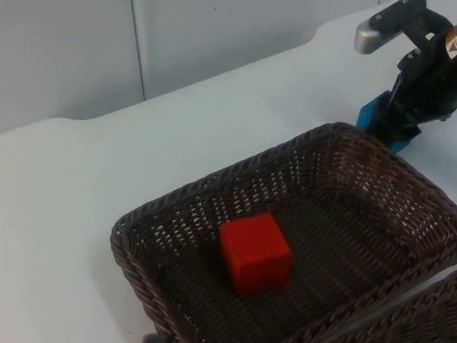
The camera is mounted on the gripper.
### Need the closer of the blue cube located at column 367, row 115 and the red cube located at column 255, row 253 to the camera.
The blue cube located at column 367, row 115 and the red cube located at column 255, row 253 differ in depth, and the closer of them is the red cube.

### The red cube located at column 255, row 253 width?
The width across the red cube located at column 255, row 253 works out to 0.058 m.

